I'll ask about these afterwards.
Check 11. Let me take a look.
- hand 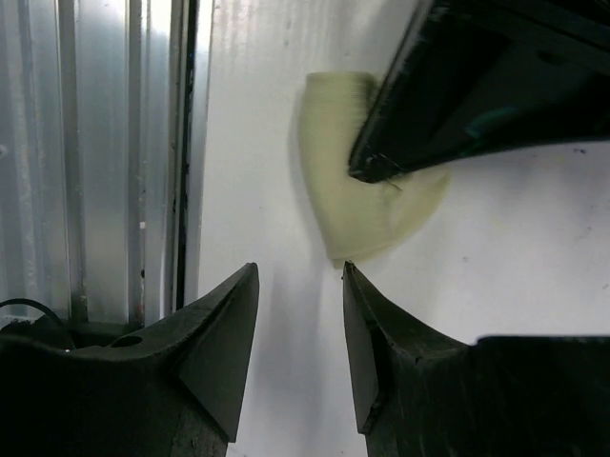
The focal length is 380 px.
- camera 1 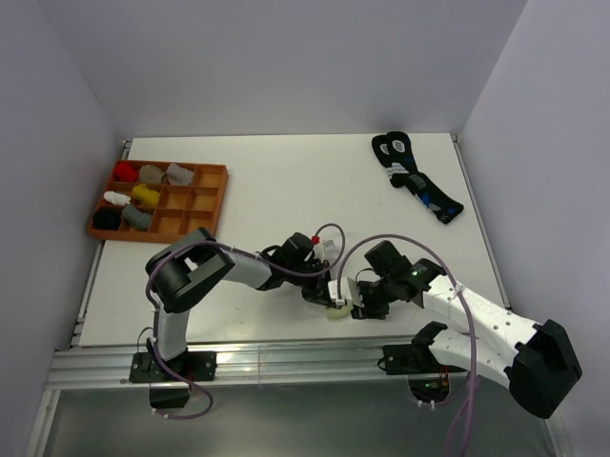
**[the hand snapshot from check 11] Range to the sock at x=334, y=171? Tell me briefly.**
Close to 0.158 m.

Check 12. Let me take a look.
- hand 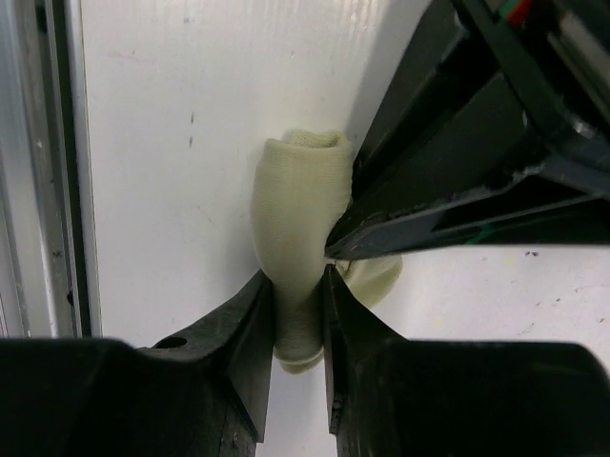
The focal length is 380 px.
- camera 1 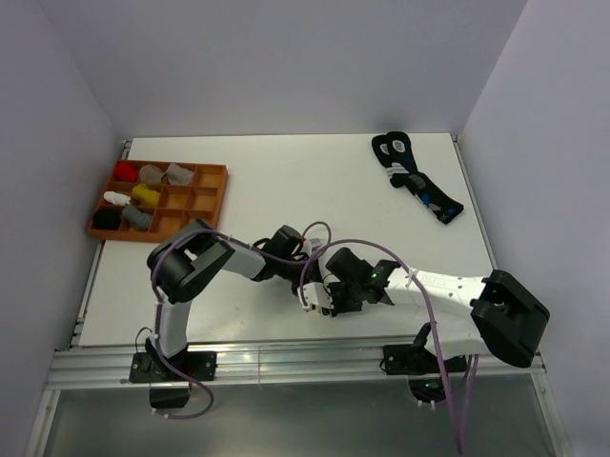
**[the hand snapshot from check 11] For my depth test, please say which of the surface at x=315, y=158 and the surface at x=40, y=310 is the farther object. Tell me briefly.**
The surface at x=40, y=310 is the more distant one.

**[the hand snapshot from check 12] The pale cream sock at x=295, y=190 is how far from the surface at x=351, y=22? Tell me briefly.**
About 0.057 m apart.

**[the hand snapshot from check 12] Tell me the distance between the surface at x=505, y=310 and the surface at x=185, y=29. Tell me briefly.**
About 0.176 m.

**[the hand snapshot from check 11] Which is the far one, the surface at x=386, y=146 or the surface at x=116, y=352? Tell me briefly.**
The surface at x=386, y=146, it's more distant.

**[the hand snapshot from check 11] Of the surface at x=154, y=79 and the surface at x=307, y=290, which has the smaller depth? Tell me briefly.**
The surface at x=154, y=79 is closest.

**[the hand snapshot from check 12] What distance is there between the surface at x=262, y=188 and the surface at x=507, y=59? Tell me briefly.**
Approximately 0.074 m.

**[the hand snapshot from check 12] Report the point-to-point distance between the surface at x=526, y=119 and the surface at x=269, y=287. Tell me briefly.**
I get 0.084 m.

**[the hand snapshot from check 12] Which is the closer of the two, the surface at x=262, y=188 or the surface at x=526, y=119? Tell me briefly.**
The surface at x=526, y=119, by the look of it.

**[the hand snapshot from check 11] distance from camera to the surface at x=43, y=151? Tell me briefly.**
It's about 0.172 m away.

